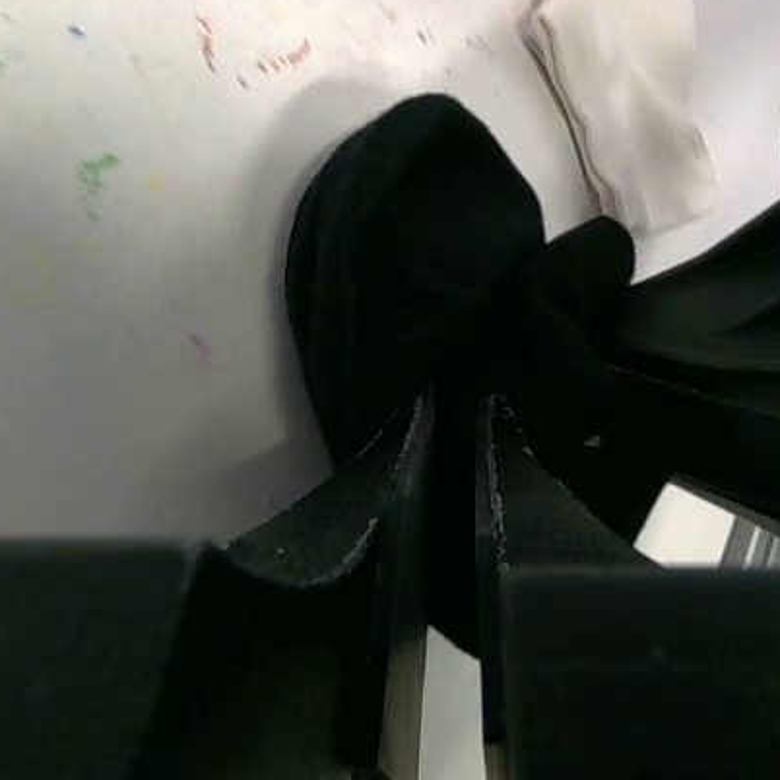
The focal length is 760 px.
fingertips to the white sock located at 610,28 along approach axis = 12.5cm
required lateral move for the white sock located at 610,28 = right
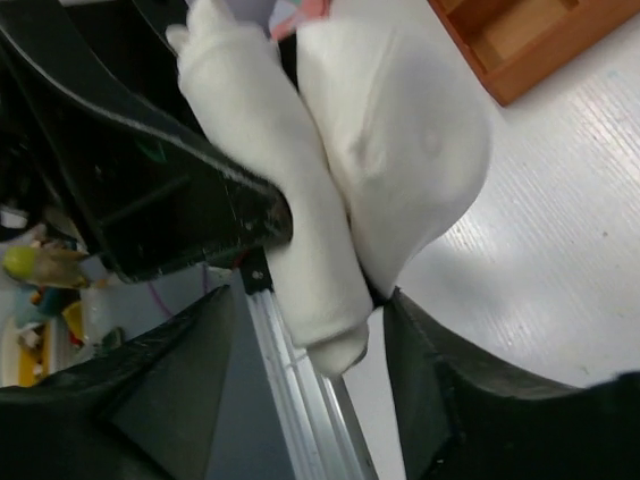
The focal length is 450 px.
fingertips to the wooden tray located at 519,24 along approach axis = 33.2cm
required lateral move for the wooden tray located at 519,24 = right
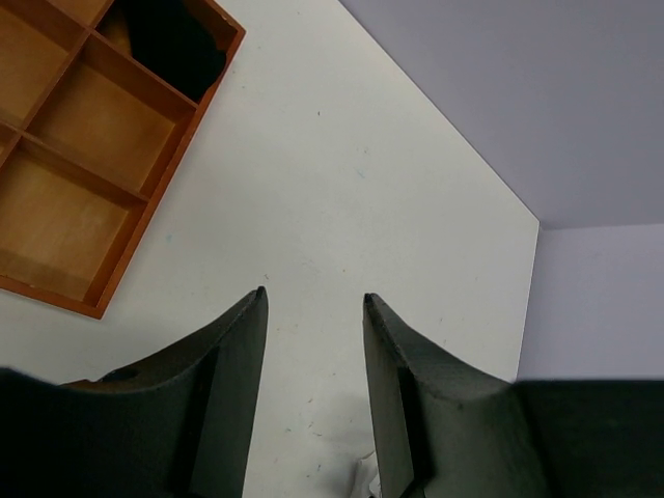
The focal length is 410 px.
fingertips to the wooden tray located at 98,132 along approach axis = 18.4cm
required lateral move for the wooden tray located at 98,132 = left
